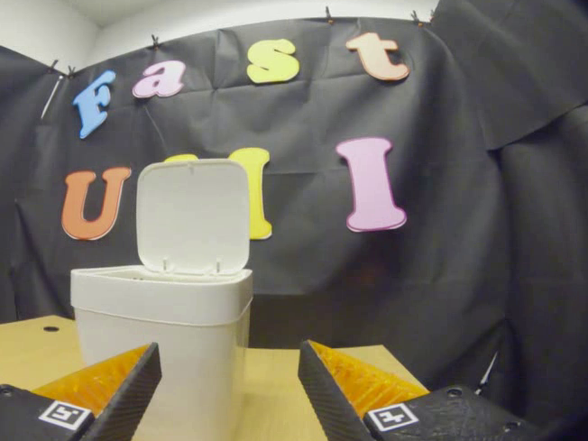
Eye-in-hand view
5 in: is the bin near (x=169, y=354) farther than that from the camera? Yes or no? Yes
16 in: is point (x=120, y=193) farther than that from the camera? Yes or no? Yes
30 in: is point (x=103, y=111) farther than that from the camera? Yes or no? Yes
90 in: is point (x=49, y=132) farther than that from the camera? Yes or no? No
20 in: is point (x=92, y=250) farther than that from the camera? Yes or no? Yes
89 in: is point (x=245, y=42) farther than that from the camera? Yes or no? No
